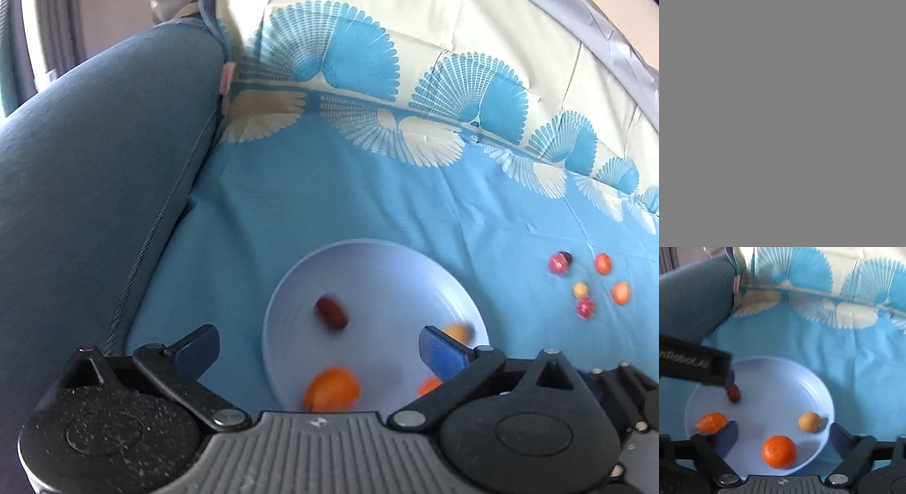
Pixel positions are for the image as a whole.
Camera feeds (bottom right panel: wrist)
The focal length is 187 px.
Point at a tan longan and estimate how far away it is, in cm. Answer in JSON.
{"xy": [809, 421], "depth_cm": 22.4}
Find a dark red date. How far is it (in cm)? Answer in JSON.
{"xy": [733, 395], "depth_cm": 25.9}
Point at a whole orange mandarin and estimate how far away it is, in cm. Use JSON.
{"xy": [779, 451], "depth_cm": 18.9}
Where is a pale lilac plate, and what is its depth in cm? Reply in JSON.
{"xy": [786, 376], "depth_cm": 29.4}
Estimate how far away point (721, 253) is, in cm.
52.1
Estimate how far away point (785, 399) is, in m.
0.27
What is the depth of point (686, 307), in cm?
34.2
